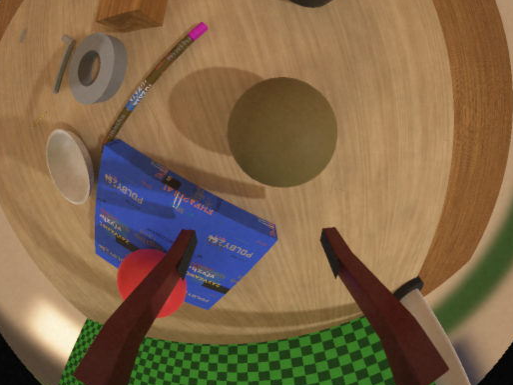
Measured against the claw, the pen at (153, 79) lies left.
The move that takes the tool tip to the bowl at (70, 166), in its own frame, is twenty-two centimetres to the left, four centimetres up and three centimetres forward.
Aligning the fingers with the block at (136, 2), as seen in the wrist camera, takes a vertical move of sixteen centimetres up.
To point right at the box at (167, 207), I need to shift seven centimetres to the left and one centimetre up.
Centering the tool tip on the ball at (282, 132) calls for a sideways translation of one centimetre to the right.
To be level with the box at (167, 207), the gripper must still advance two centimetres.
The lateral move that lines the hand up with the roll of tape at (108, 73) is twelve centimetres to the left.
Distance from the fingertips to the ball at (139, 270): ten centimetres.
